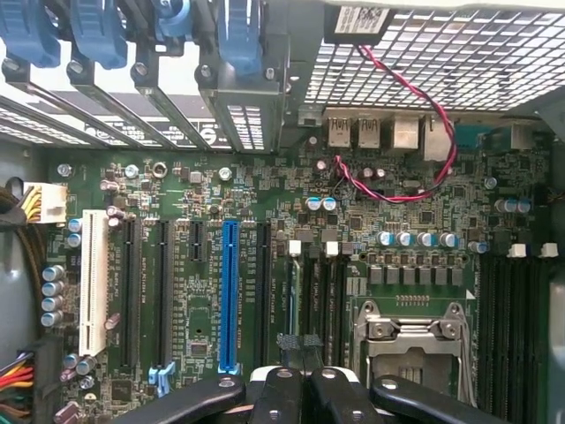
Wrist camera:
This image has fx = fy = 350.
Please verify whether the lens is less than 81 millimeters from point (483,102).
No.
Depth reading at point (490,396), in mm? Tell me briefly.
223 millimeters, roughly.
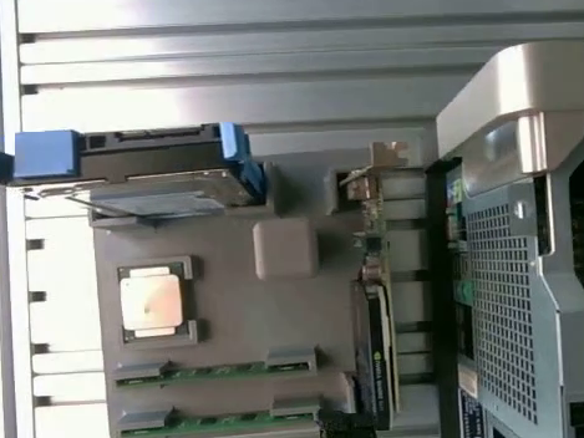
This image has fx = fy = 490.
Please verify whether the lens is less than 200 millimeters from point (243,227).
No.
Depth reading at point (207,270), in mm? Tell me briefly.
369 millimeters, roughly.
